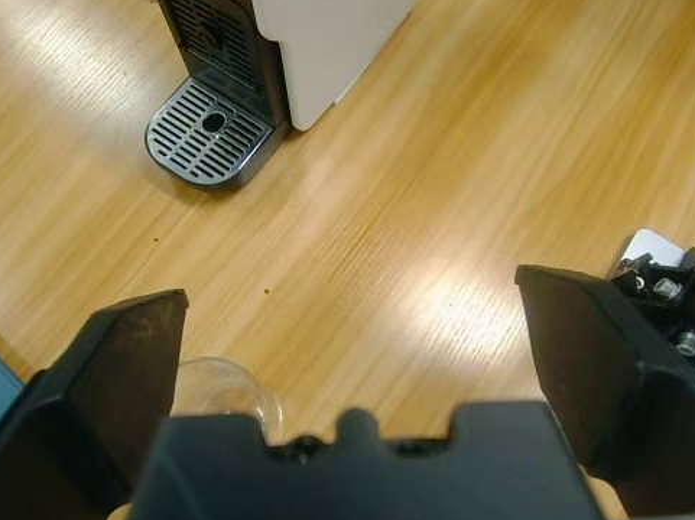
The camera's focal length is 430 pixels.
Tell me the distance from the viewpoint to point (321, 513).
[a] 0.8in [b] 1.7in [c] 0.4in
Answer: b
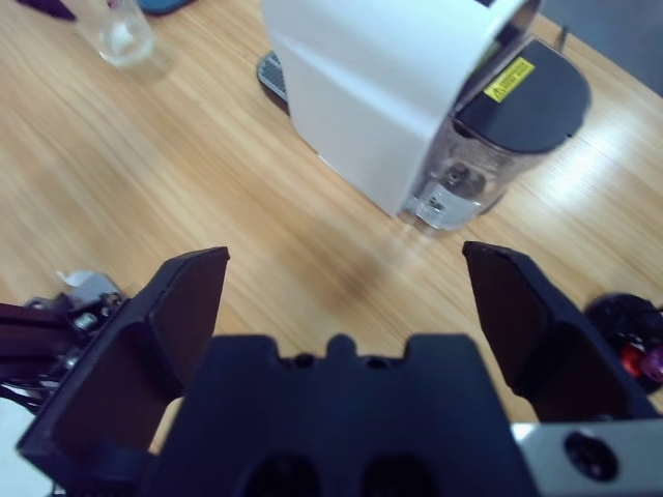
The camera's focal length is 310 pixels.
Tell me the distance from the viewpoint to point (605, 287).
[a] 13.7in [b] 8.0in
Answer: a
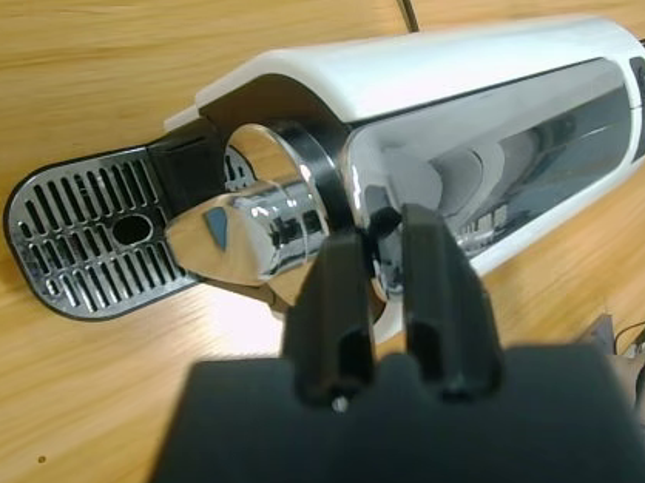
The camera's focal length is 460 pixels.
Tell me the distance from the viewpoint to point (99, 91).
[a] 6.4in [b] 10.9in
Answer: b
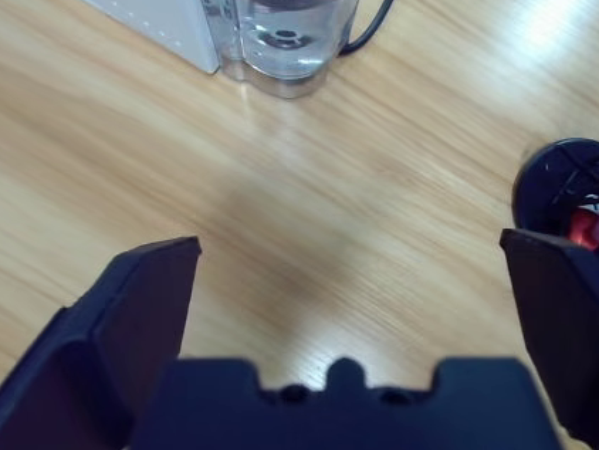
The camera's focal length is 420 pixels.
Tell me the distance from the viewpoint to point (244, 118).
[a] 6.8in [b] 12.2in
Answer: b
